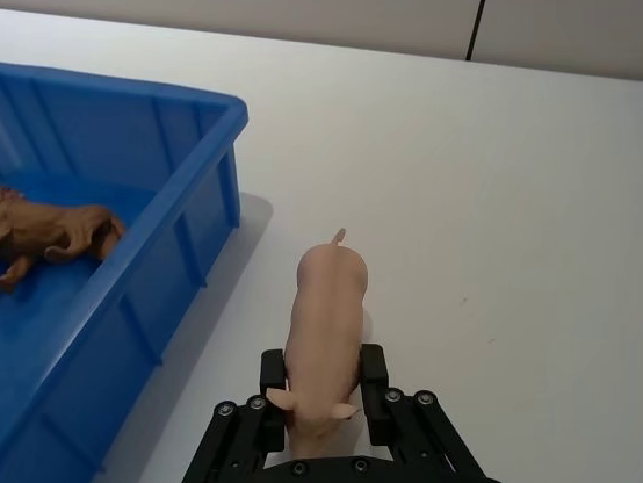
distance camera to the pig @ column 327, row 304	0.17 m.
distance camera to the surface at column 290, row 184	0.30 m.
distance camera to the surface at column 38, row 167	0.29 m.
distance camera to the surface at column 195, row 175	0.19 m.
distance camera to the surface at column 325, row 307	0.17 m.
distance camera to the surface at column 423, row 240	0.27 m.
